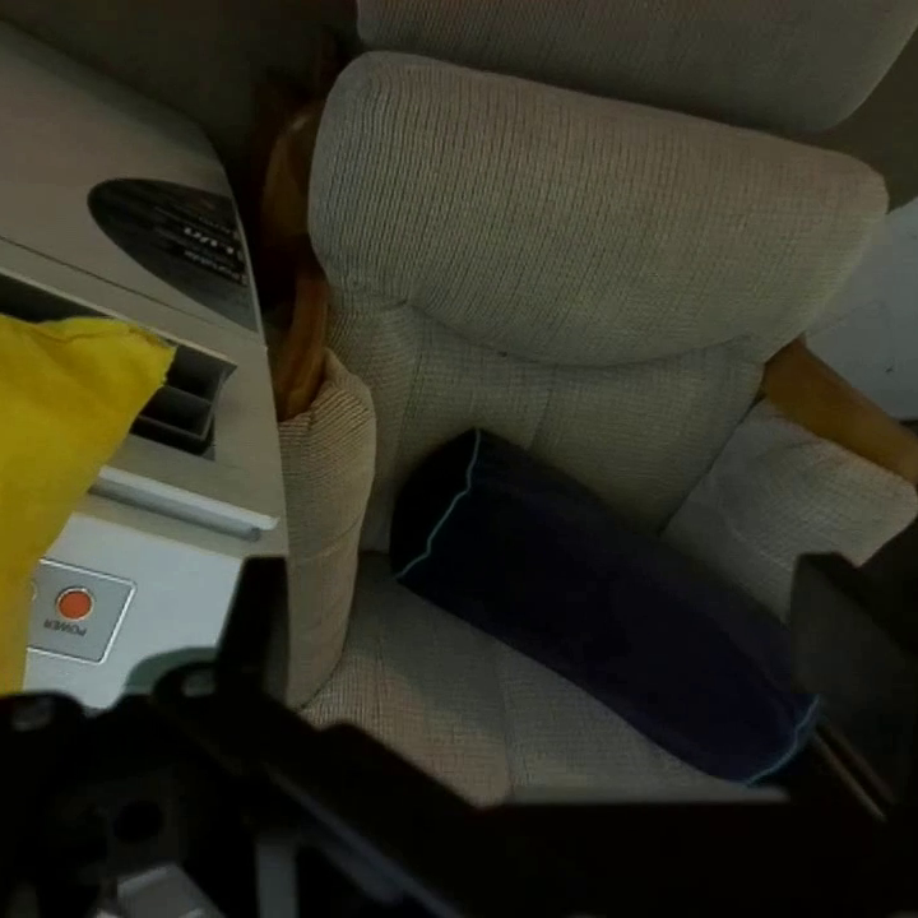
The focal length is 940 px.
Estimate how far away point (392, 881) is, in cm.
7.9
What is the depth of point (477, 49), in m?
0.79
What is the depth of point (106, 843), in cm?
11.2
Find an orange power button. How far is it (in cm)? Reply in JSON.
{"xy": [75, 601], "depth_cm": 45.4}
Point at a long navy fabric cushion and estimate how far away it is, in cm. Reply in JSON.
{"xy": [518, 552], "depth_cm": 85.3}
